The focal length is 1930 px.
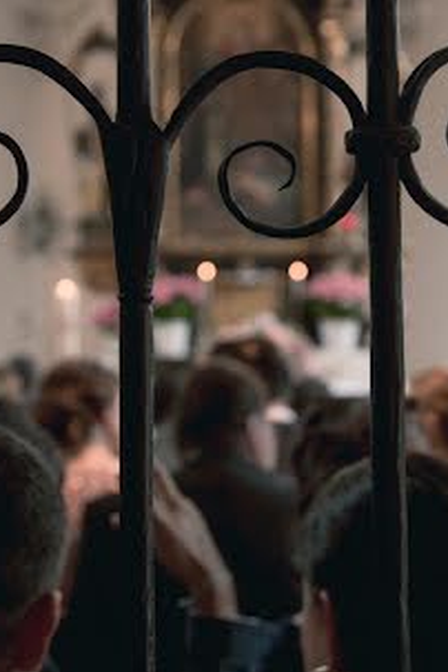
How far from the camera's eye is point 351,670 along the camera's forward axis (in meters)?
1.89

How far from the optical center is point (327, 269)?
14.9 m

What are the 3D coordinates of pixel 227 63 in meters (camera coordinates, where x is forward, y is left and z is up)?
(1.36, 0.00, 0.19)

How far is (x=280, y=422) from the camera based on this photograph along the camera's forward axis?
6605mm

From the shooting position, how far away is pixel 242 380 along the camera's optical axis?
4574 mm

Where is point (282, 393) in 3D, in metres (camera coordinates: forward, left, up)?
(6.93, -0.21, -0.21)

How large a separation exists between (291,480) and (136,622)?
3099 mm

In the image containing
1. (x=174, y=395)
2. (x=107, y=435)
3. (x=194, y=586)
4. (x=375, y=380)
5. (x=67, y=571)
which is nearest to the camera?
(x=375, y=380)

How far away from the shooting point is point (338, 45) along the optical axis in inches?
592

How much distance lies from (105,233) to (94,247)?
22 centimetres

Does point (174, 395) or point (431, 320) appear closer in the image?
point (174, 395)

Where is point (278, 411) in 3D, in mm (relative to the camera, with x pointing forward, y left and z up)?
(6709, -189, -261)

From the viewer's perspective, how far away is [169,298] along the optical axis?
13.5 metres

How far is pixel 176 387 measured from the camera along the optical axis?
6.24 meters

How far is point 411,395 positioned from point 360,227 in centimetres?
1026

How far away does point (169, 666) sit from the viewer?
397 centimetres

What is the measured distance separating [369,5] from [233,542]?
9.76 ft

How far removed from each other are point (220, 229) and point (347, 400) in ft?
38.4

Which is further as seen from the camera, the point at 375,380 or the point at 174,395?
the point at 174,395

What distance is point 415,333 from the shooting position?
632 inches

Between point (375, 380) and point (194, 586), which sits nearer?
point (375, 380)

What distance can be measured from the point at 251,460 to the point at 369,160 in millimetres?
3270

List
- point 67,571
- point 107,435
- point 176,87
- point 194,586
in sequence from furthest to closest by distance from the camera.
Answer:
point 176,87 → point 107,435 → point 67,571 → point 194,586
